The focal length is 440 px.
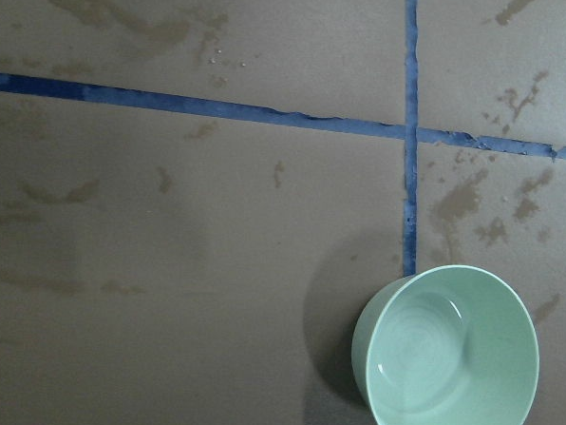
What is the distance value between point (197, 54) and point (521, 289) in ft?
0.927

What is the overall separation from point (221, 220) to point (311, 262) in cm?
6.3

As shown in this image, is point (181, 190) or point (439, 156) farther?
point (439, 156)

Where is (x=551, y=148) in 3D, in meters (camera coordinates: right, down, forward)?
(0.210, -0.050, 0.342)

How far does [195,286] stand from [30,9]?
0.591ft

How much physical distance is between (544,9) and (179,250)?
33.9 centimetres

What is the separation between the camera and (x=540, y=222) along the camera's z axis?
1.098ft

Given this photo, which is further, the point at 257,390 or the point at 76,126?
the point at 257,390

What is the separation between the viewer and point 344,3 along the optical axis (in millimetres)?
299

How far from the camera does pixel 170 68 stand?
265mm

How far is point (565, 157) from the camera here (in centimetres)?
34.5

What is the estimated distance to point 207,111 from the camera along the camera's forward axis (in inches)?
10.64

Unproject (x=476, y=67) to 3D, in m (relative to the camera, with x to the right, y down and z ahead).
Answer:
(0.144, -0.108, 0.327)

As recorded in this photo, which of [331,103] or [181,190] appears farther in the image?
[331,103]

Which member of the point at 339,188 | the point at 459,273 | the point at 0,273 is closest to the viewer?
the point at 0,273

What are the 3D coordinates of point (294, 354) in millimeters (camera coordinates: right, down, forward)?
(7, 89, 277)

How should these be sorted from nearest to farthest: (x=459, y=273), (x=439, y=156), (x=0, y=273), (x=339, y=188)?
(x=0, y=273) → (x=459, y=273) → (x=339, y=188) → (x=439, y=156)

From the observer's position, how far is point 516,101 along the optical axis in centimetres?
33.5

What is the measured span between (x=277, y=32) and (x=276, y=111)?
5.2 cm

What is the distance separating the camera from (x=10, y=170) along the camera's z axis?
0.784ft

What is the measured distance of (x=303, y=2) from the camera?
0.291 meters

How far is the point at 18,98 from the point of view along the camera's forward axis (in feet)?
0.793

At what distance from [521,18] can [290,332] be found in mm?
298
